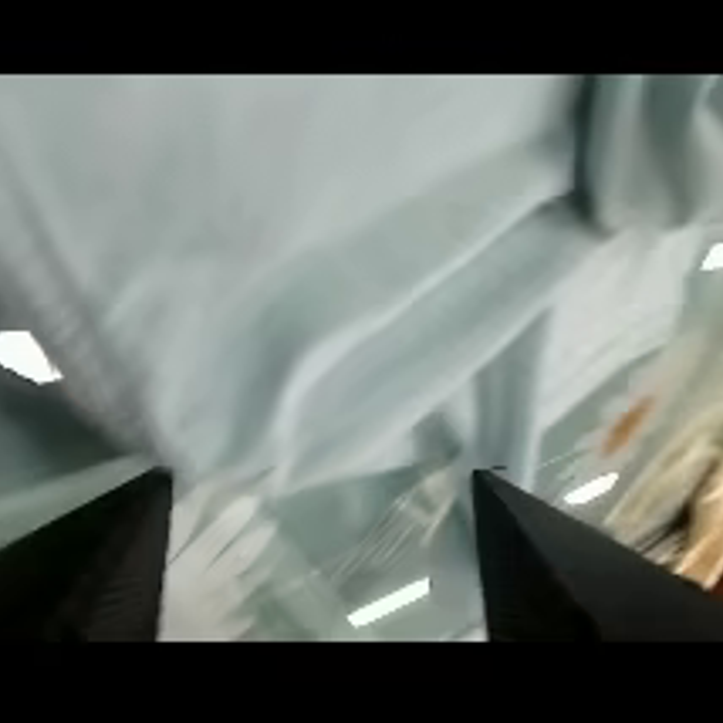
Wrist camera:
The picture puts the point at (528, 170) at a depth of 22.2cm.
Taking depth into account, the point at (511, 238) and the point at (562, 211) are 2.3cm apart.
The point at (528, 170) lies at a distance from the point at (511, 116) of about 2.3cm.
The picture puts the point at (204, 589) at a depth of 22.3cm.
